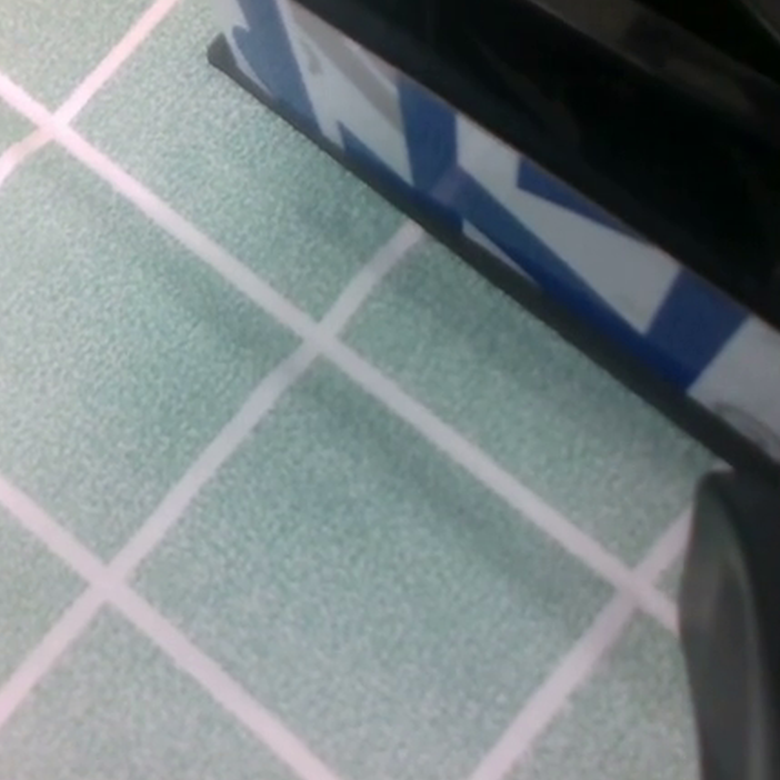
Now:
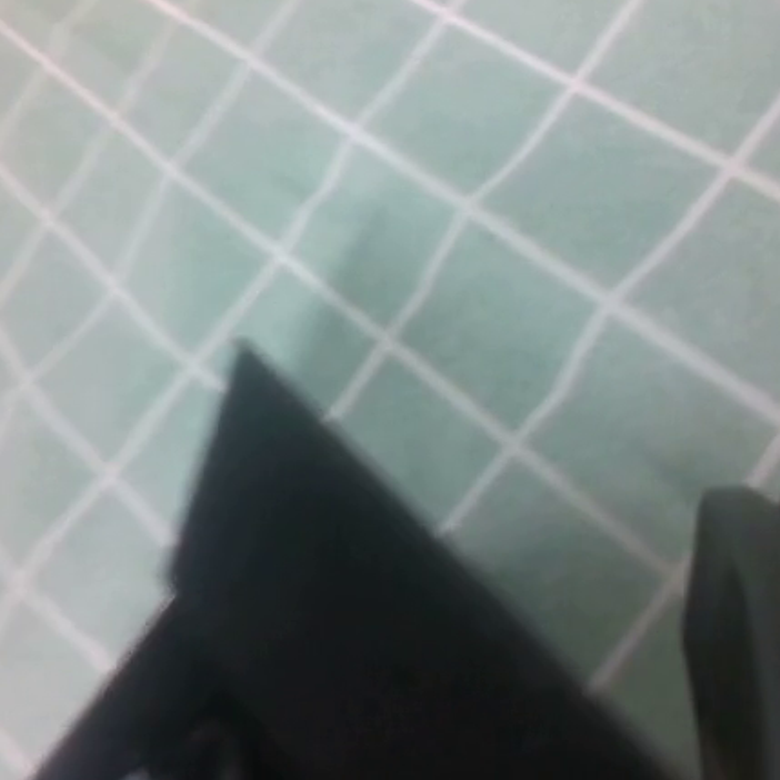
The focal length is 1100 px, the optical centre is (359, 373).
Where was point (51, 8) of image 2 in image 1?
out of view
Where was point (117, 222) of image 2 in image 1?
out of view
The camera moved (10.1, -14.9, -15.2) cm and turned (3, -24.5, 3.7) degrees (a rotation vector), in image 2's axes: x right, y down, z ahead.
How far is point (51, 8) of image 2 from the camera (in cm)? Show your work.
Same point in image 1: out of view, so can't triangulate
Depth ≈ 43.5 cm
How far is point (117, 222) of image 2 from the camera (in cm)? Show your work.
Same point in image 1: out of view, so can't triangulate
Depth ≈ 37.2 cm
